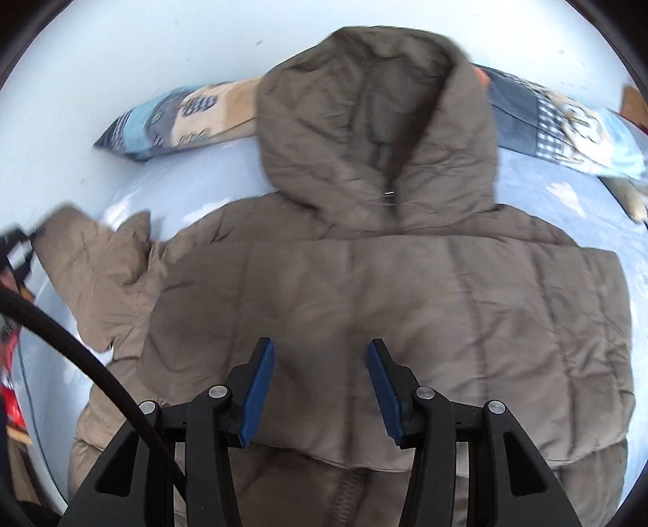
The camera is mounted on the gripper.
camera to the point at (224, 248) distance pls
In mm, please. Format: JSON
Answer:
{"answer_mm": 179}
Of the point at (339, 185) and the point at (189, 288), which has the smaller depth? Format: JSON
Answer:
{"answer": "point at (189, 288)"}
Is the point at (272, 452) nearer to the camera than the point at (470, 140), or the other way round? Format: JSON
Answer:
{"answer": "point at (272, 452)"}
